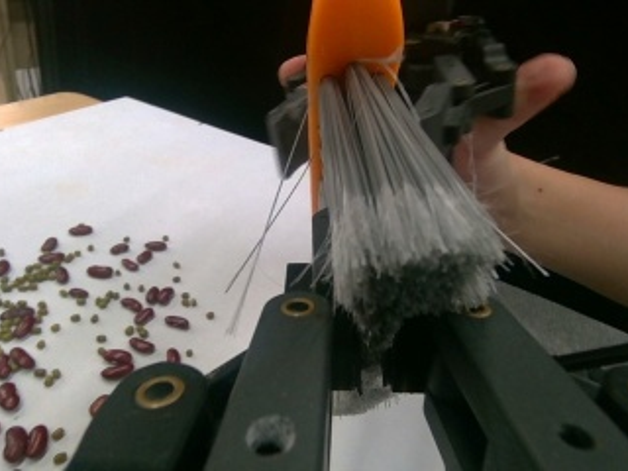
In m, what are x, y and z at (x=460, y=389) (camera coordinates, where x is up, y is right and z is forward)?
(-0.026, 0.024, 0.070)

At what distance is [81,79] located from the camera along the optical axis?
1226 mm

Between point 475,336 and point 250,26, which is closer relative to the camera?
point 475,336

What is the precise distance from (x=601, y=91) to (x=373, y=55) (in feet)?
2.39

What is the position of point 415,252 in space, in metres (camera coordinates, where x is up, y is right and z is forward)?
(-0.003, 0.015, 0.065)

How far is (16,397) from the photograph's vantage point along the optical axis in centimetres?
21.0

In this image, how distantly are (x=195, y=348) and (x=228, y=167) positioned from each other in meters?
0.27

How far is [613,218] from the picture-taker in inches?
11.04

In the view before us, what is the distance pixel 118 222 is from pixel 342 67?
1.001ft

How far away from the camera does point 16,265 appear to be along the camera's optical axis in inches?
11.34

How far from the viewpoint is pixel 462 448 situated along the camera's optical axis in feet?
0.22

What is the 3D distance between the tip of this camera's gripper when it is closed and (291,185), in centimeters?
37.8

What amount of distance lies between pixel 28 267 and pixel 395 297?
29.9 centimetres

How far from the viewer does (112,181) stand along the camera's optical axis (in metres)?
0.41

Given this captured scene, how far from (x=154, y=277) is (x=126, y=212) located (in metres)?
0.09

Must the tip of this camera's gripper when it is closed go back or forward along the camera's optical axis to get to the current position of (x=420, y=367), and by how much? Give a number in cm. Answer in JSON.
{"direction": "back", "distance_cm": 3.0}

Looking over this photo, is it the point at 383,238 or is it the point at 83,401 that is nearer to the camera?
the point at 383,238

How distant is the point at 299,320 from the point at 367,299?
0.49 inches

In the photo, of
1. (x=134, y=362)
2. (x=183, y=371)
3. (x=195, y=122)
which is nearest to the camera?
(x=183, y=371)

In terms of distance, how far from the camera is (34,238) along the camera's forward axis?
12.44 inches

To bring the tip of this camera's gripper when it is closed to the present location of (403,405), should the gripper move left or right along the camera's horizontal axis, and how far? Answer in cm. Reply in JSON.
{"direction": "right", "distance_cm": 4.4}

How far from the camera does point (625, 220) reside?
28.0 centimetres

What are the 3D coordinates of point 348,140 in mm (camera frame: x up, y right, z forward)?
(19, 7, 85)

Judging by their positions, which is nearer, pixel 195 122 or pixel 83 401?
pixel 83 401

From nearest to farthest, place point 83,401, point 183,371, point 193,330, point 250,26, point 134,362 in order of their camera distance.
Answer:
1. point 183,371
2. point 83,401
3. point 134,362
4. point 193,330
5. point 250,26

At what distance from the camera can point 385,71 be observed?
0.11 m

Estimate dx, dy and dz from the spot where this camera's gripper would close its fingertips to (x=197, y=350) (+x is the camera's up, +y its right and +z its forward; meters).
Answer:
(-0.065, -0.083, 0.150)
